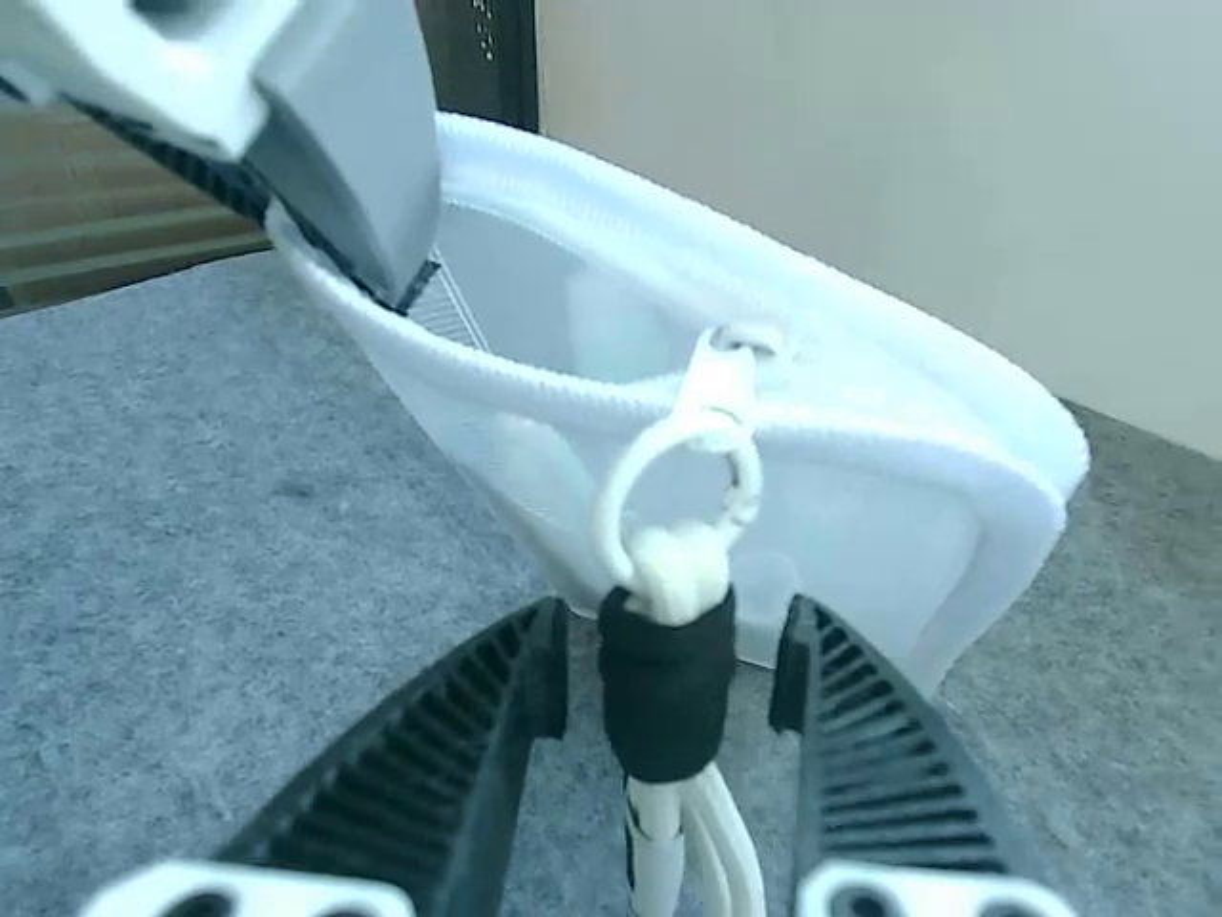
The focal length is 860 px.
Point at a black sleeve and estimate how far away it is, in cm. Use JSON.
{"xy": [669, 679], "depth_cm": 10.7}
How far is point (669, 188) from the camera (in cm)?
59.8
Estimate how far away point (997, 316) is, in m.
0.453
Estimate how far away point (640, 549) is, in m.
0.099
